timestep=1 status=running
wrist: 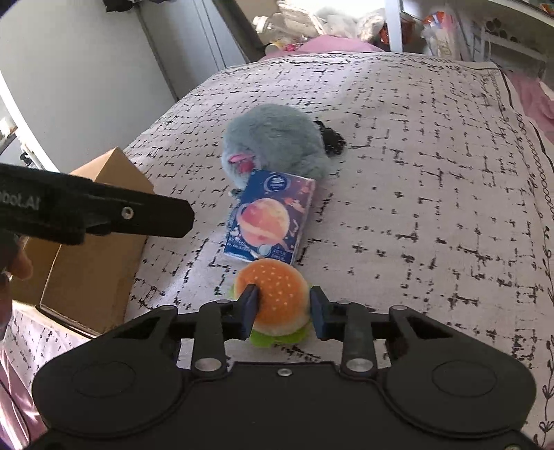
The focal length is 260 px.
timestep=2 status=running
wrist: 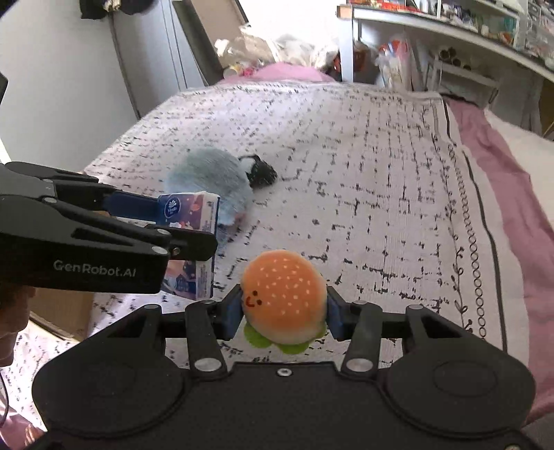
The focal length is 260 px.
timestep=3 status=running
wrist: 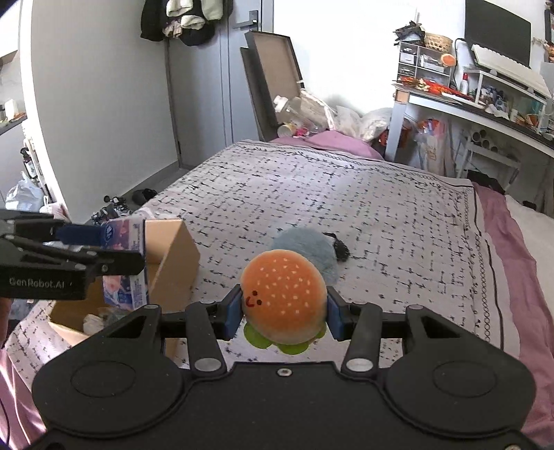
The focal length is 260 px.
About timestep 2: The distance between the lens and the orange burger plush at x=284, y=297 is 0.12 metres.
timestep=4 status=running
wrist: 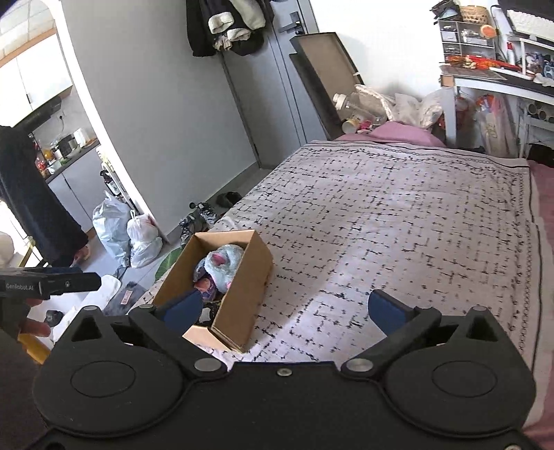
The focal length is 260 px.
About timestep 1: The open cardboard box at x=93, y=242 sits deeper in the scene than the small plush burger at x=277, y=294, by 0.08 metres.
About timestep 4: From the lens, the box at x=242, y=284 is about 0.40 metres away.
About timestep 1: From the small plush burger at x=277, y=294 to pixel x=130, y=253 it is 0.21 metres.
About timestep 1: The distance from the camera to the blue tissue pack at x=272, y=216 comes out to 0.19 metres.
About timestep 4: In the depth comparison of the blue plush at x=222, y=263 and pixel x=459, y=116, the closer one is the blue plush at x=222, y=263.
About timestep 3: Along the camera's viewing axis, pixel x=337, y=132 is 0.86 metres out.
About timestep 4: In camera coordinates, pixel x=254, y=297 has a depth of 0.42 metres.
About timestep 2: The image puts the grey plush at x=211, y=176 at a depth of 0.25 metres.
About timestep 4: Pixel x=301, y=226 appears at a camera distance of 0.57 metres.
